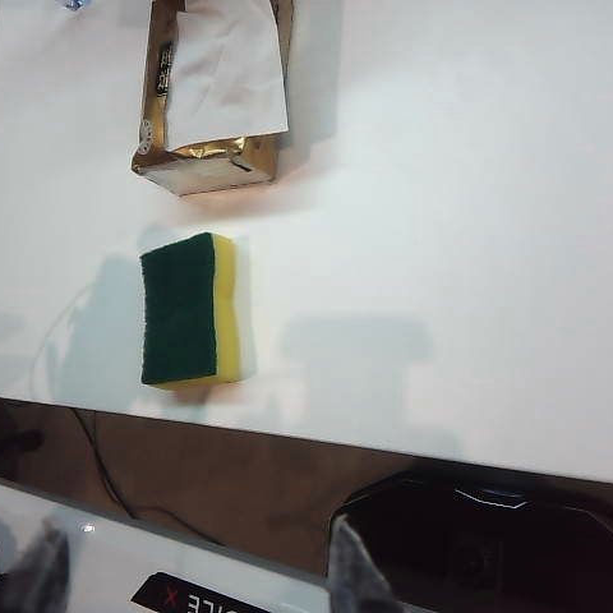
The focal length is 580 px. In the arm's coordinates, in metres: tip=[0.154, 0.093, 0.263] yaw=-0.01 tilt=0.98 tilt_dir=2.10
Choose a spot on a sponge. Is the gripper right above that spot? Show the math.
Sponge: pixel (190, 337)
Spot straight below the gripper: (548, 480)
Error right in the picture: about -0.211 m
Error up in the picture: about 0.085 m
Picture right, in the arm's axes = (cos(yaw), sin(yaw)) = (cos(-0.01), sin(-0.01)) = (1.000, -0.010)
Picture up, in the arm's axes = (-sin(yaw), cos(yaw)) = (0.010, 1.000)
Move = error right * picture right + error up * picture up = -0.211 * (1.000, -0.010) + 0.085 * (0.010, 1.000) = (-0.210, 0.087) m
Target = tip + move = (0.154, 0.093) + (-0.210, 0.087) = (-0.056, 0.180) m
Distance to move = sqrt((-0.210)^2 + 0.087^2) = 0.227 m
Lined up (within 0.02 m)? 0.227 >= 0.02, so no
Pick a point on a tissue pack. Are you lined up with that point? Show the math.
Tissue pack: pixel (239, 160)
Spot straight below the gripper: (548, 480)
Error right in the picture: about -0.157 m
Error up in the picture: about 0.195 m
Picture right, in the arm's axes = (cos(yaw), sin(yaw)) = (cos(-0.01), sin(-0.01)) = (1.000, -0.010)
Picture up, in the arm's axes = (-sin(yaw), cos(yaw)) = (0.010, 1.000)
Move = error right * picture right + error up * picture up = -0.157 * (1.000, -0.010) + 0.195 * (0.010, 1.000) = (-0.155, 0.197) m
Target = tip + move = (0.154, 0.093) + (-0.155, 0.197) = (-0.001, 0.290) m
Distance to move = sqrt((-0.155)^2 + 0.197^2) = 0.251 m
Lined up (within 0.02 m)? 0.251 >= 0.02, so no
